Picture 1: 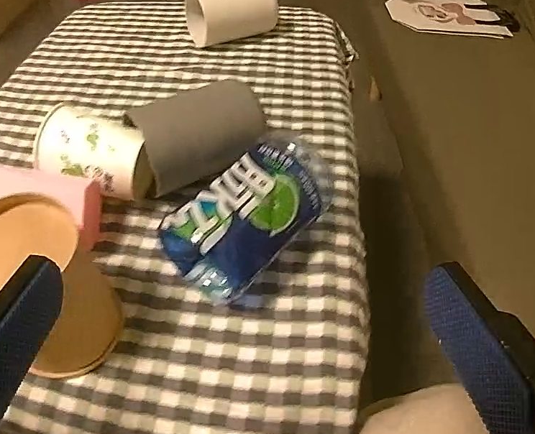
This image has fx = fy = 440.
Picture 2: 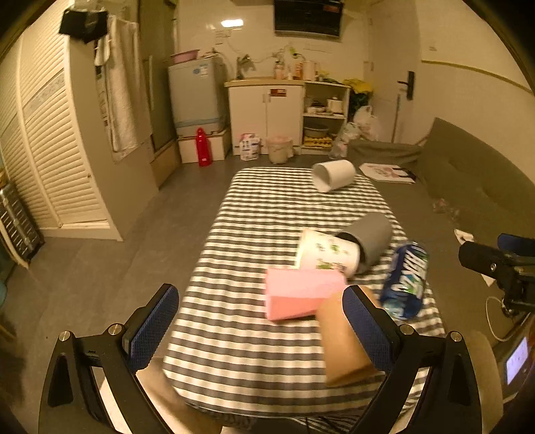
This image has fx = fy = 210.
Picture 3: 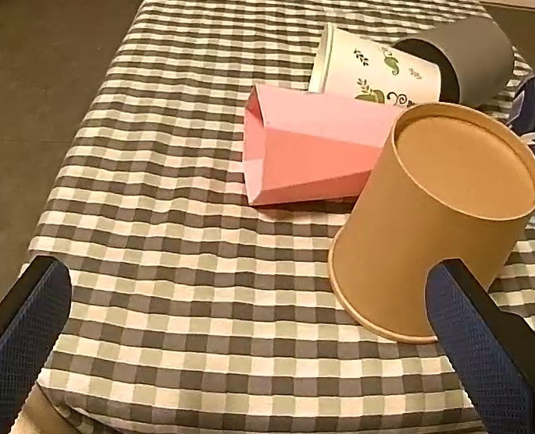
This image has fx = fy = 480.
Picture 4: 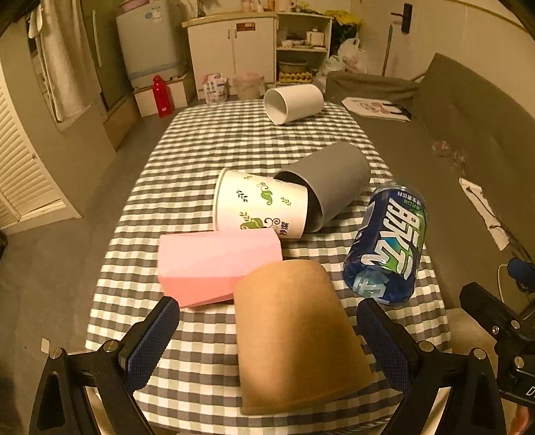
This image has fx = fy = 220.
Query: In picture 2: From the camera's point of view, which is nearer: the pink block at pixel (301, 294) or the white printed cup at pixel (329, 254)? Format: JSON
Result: {"estimate": "pink block"}
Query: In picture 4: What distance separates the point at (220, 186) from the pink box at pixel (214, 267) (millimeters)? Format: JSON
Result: {"estimate_mm": 72}
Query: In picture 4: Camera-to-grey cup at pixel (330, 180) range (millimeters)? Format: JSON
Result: {"estimate_mm": 203}
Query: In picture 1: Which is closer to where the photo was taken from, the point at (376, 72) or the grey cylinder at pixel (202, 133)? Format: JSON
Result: {"estimate": "grey cylinder at pixel (202, 133)"}
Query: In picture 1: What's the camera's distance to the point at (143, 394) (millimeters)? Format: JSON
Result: {"estimate_mm": 245}
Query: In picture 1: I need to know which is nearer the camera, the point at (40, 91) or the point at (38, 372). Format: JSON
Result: {"estimate": "point at (38, 372)"}
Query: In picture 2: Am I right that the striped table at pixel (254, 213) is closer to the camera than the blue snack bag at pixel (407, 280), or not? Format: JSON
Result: {"estimate": false}
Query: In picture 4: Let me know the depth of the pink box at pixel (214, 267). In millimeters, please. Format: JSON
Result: {"estimate_mm": 156}
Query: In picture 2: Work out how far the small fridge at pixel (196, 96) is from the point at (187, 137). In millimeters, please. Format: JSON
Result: {"estimate_mm": 432}
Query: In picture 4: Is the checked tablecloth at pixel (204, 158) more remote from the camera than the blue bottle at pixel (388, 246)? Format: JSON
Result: {"estimate": true}
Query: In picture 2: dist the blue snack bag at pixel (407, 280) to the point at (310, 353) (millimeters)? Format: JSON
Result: {"estimate_mm": 147}
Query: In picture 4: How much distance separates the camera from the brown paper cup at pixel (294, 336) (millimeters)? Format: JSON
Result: {"estimate_mm": 99}
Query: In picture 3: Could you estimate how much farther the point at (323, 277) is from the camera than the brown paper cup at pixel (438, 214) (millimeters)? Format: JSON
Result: {"estimate_mm": 74}
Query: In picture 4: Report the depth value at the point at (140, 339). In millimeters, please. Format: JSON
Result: {"estimate_mm": 66}
